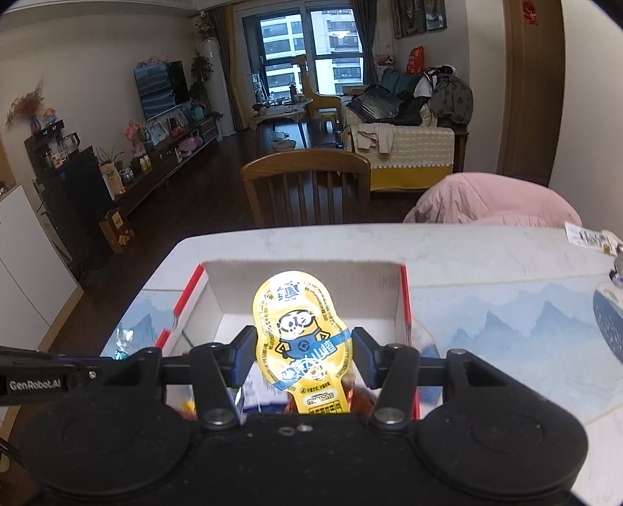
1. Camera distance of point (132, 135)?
99.9 inches
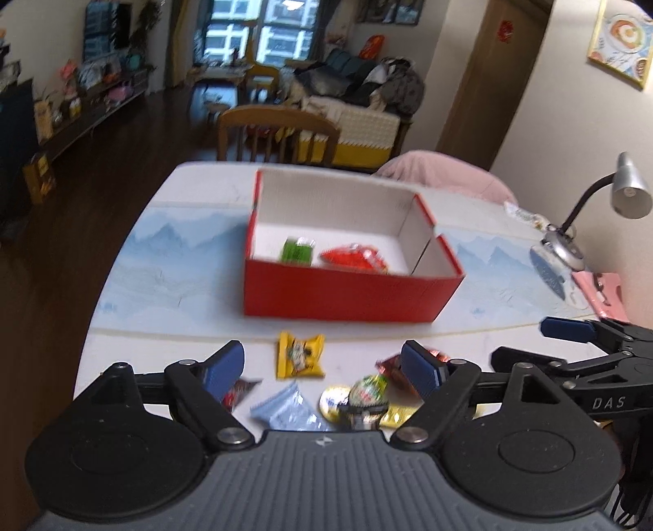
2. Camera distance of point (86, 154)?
77.0 inches
